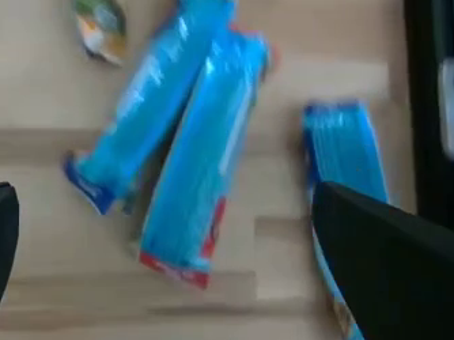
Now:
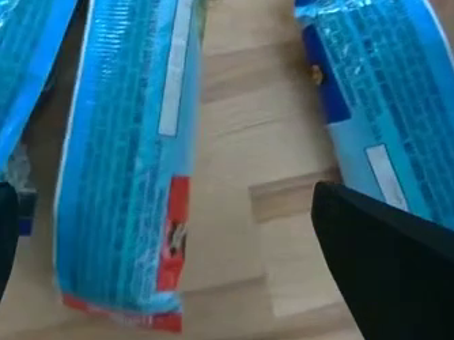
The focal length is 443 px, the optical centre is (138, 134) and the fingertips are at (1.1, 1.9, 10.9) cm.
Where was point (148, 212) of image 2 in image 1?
[205, 211]
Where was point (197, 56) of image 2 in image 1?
[244, 133]
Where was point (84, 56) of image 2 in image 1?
[184, 122]
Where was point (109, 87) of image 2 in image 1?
[196, 140]
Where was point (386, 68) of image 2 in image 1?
[345, 162]
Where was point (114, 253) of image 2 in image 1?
[181, 230]
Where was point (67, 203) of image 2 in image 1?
[160, 198]
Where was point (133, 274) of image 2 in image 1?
[190, 243]
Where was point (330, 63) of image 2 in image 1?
[315, 152]
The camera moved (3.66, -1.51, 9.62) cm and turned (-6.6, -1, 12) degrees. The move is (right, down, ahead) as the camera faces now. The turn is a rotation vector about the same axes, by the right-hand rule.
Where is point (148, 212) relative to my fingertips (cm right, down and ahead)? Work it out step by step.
In image 1: (205, 211)
Lens distortion: small
Corrected for the turn = (205, 211) rotated by (6.6, 1, -12) degrees = (221, 144)
Disparity in x = 221 - 148 = 73 px
Pixels from centre = 221 - 138 = 83 px
Depth = (focal length * move right - pixels from centre * move ahead) / disparity = (443 * 3.66 - 83 * 9.62) / 73 = (1621.38 - 798.46) / 73 = 822.92 / 73 = 11.3 cm
Right of the camera = (x - centre x) * depth / focal length = (148 - 138) * 11.3 / 443 = 0.3 cm
Down from the camera = (y - centre y) * depth / focal length = (212 - 134) * 11.3 / 443 = 2.0 cm
From the fingertips = (right, down, depth) - fingertips = (0.3, 2.0, 11.3) - (1.1, 1.9, 10.9) = (-0.8, 0.1, 0.4) cm
Between the fingers? yes
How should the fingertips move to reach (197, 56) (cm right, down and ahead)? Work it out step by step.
In image 1: (244, 133)
Lens distortion: small
Corrected for the turn = (244, 133) rotated by (6.6, 1, -12) degrees = (245, 59)
Disparity in x = 245 - 197 = 48 px
Pixels from centre = 245 - 138 = 107 px
Depth = (focal length * move right - pixels from centre * move ahead) / disparity = (443 * 3.66 - 107 * 9.62) / 48 = (1621.38 - 1029.34) / 48 = 592.04 / 48 = 12.3 cm
Right of the camera = (x - centre x) * depth / focal length = (197 - 138) * 12.3 / 443 = 1.6 cm
Down from the camera = (y - centre y) * depth / focal length = (56 - 134) * 12.3 / 443 = -2.2 cm
From the fingertips = (right, down, depth) - fingertips = (1.6, -2.2, 12.3) - (1.1, 1.9, 10.9) = (0.5, -4.1, 1.4) cm
Between the fingers? no
